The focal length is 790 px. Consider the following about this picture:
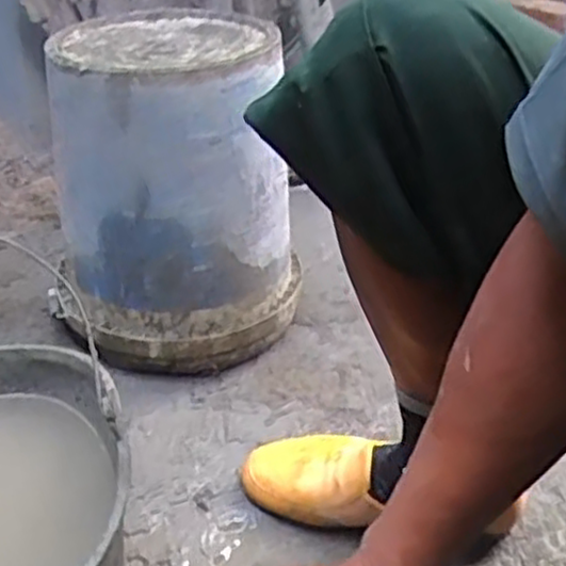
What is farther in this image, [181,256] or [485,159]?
[181,256]

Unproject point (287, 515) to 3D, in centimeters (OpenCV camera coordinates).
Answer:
(0.3, 21.2, 72.8)

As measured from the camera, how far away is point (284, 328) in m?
0.971

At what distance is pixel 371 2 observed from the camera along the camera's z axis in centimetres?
44.8

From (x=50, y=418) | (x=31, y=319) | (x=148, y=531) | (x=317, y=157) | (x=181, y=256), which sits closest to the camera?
(x=317, y=157)

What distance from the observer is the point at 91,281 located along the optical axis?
886mm

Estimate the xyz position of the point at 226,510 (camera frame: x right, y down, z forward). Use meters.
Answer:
(-0.053, 0.212, 0.741)

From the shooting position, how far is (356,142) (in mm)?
471

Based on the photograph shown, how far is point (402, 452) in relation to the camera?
716mm

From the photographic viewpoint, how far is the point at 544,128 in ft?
1.187

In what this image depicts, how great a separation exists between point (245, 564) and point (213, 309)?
0.953 feet

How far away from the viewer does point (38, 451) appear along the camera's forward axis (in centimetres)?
62.5

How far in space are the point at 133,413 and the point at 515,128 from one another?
57.8cm

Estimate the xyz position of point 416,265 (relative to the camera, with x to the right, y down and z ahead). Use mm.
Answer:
(83, -11, 508)

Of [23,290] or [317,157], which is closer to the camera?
[317,157]

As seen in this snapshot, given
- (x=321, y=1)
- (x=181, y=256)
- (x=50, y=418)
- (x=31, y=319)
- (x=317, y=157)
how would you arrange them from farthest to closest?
(x=321, y=1), (x=31, y=319), (x=181, y=256), (x=50, y=418), (x=317, y=157)

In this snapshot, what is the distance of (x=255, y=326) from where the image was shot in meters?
0.913

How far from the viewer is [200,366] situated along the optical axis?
917mm

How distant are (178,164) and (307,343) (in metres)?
0.302

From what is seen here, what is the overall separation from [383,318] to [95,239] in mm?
386

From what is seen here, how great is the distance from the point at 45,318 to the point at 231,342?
0.278 metres

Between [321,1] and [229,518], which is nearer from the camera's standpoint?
[229,518]

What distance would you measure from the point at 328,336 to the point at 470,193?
53.8 cm
